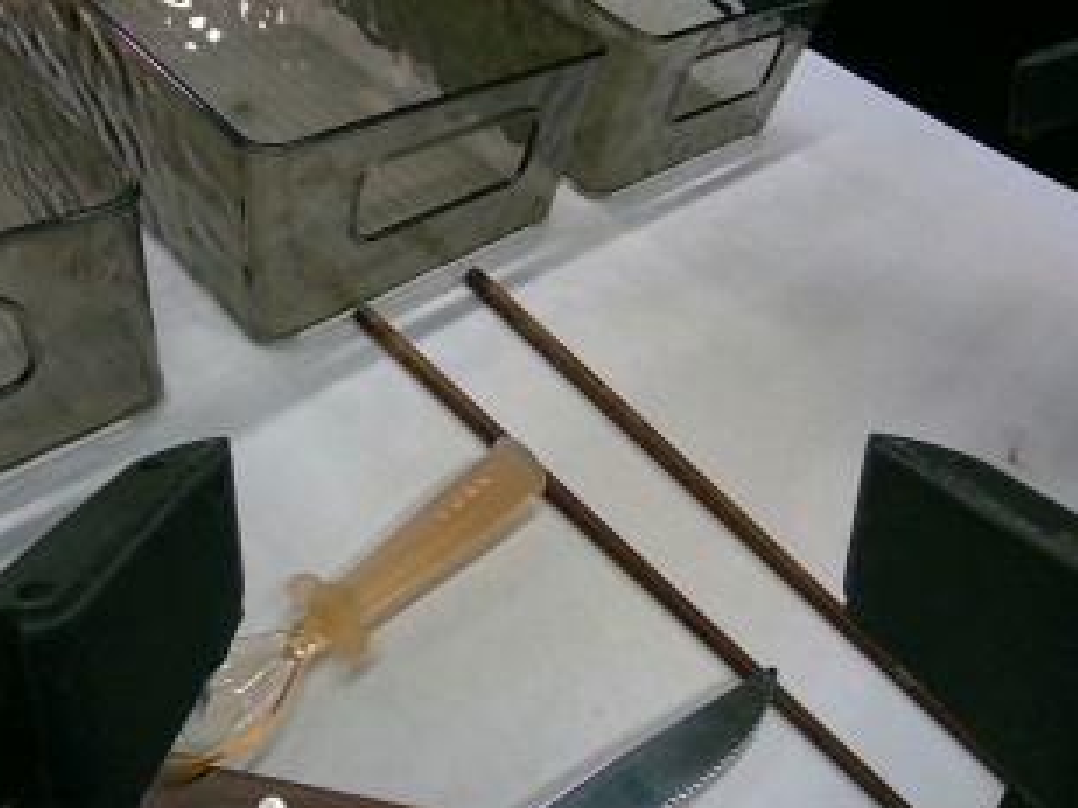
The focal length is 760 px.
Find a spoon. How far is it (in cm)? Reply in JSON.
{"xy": [344, 603], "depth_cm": 19.9}
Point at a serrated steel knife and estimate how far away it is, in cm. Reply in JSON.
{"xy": [232, 802], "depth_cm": 16.5}
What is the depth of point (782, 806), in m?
0.192
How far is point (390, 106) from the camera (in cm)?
36.5
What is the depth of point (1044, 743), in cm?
6.8
